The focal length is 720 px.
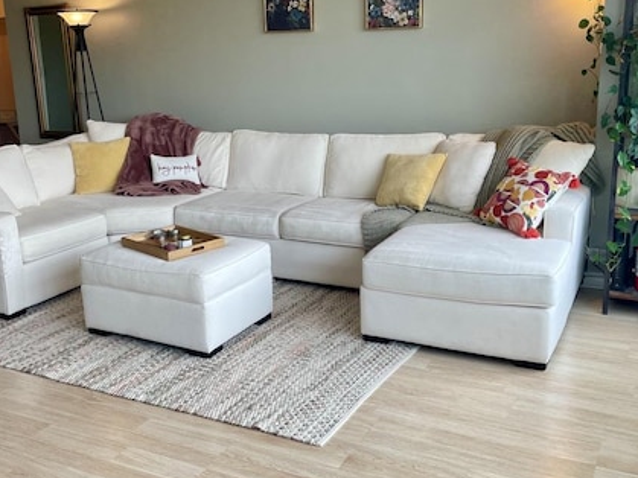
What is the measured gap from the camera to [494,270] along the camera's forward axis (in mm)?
3053

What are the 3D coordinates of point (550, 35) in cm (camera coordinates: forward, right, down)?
(430, 136, -120)

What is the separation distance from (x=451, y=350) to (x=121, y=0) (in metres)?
4.00

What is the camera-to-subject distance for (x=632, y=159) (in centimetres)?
357

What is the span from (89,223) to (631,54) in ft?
9.95

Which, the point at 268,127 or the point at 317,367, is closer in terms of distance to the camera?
the point at 317,367

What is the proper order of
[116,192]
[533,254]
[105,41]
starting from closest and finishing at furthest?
[533,254]
[116,192]
[105,41]

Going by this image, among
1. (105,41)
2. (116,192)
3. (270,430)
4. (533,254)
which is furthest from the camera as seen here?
(105,41)

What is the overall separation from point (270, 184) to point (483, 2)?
176 cm

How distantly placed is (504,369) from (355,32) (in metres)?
2.64

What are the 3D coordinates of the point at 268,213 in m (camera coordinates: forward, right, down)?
(4.22, -0.30, -0.15)

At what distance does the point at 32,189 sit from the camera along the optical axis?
4479mm

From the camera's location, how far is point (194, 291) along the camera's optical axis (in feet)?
10.3

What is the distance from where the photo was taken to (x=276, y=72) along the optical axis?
5160 mm

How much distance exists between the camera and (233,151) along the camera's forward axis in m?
4.97

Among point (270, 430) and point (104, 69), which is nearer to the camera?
point (270, 430)

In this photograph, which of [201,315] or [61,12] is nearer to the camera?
[201,315]

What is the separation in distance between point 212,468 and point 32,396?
3.21 feet

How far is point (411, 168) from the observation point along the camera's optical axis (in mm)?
4118

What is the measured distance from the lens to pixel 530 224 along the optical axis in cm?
340

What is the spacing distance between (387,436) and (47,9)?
4942 mm

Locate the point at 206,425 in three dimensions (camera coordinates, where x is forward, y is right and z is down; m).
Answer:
(2.67, -0.42, 0.69)

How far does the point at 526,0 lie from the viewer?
14.2 ft
